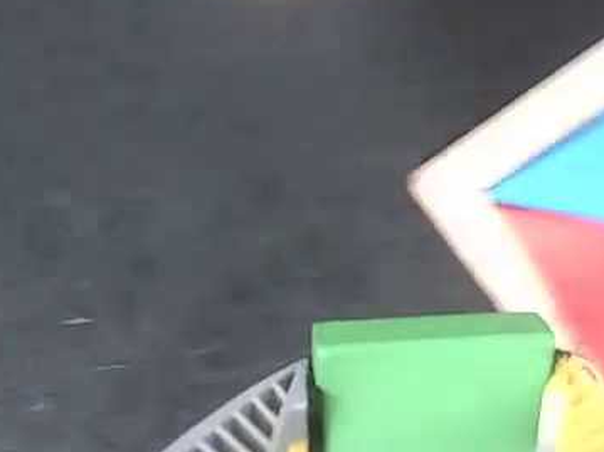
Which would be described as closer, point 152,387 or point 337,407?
point 337,407

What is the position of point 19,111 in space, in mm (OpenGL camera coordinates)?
(-62, 25, -181)

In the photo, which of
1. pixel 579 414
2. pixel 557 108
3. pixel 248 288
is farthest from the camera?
pixel 248 288

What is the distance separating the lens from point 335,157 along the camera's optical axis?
180mm

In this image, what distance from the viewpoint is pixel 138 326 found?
204 millimetres

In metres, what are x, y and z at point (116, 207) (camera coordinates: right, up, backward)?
(-0.044, 0.004, -0.190)

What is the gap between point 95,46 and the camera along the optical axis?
0.570 feet

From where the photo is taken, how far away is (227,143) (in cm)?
18.0

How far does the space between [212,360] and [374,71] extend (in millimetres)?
89

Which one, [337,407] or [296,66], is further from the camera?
[296,66]

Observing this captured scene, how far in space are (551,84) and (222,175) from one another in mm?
78

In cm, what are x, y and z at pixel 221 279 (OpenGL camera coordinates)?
(-2.0, -1.4, -19.6)

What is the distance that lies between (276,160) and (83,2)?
0.169ft

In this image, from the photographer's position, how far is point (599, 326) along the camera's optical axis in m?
0.188

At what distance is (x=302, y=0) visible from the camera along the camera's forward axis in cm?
16.6

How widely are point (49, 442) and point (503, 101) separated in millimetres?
156

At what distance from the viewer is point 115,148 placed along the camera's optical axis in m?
0.183

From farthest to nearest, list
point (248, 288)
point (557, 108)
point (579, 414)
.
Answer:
point (248, 288) → point (557, 108) → point (579, 414)

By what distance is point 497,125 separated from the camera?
0.556 feet

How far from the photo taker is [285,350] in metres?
0.203

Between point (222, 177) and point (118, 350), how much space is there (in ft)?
0.191

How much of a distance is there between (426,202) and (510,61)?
0.123ft

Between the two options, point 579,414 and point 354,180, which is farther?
point 354,180
